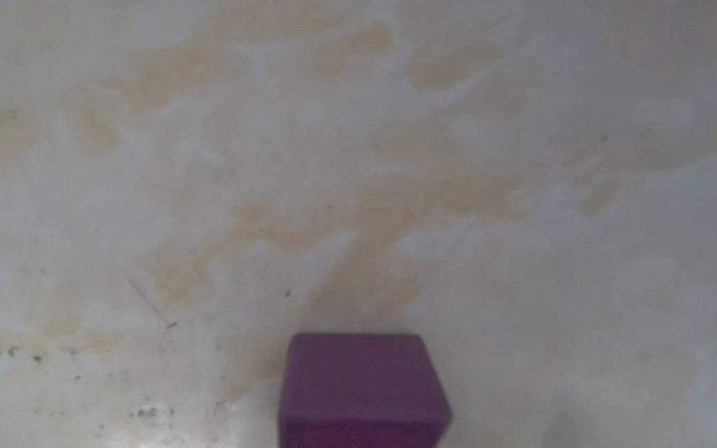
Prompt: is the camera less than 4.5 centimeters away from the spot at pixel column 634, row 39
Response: no

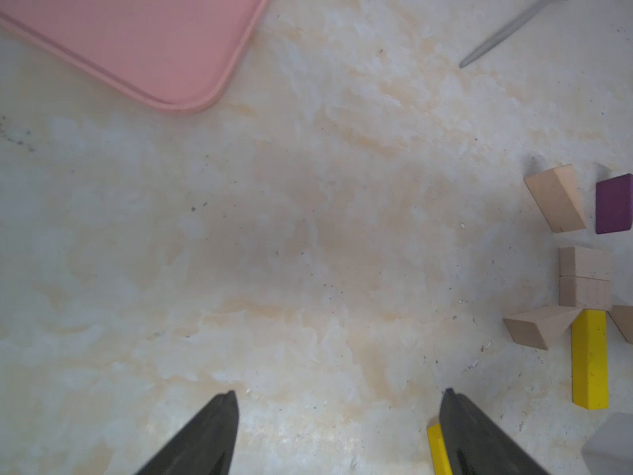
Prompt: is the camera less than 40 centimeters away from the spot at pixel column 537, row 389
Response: yes

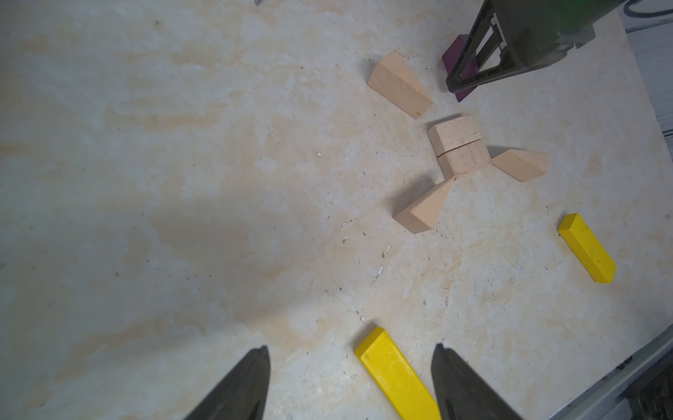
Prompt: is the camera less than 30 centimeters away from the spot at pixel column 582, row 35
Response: yes

